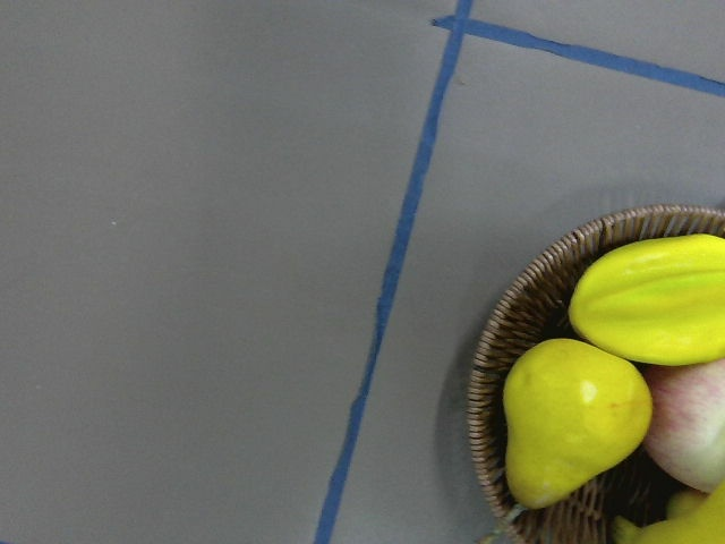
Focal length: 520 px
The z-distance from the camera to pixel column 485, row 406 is 29.3 centimeters.
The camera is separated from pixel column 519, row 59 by 33.9 centimeters.
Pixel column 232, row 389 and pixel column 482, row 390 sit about 15.6 centimeters from each other.
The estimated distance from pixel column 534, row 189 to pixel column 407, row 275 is 9.9 centimeters.
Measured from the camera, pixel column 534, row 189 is 33.7 centimeters away.
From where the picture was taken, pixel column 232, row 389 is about 33.6 centimeters away.
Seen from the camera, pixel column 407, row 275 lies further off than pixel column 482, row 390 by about 4.5 centimeters.
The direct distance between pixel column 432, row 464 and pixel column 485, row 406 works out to 6.8 centimeters.
